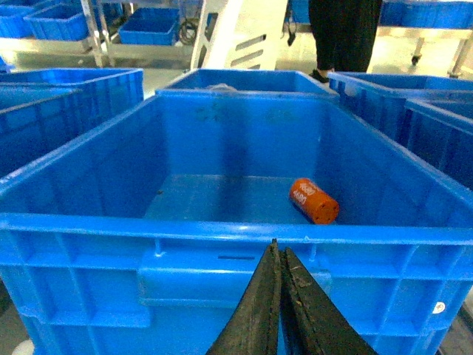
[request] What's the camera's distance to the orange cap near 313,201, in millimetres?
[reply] 439 millimetres
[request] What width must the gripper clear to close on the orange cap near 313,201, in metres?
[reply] 0.046 metres
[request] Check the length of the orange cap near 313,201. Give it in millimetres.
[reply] 85 millimetres
